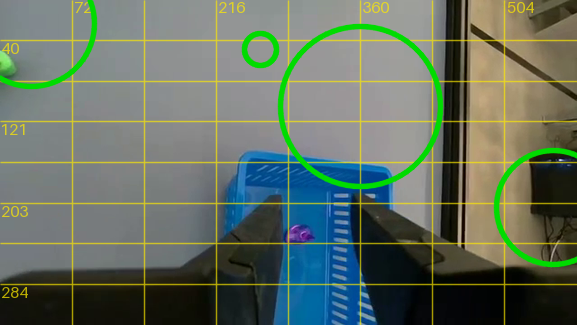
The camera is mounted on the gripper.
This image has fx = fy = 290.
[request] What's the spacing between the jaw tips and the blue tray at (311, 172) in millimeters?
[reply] About 90 millimetres
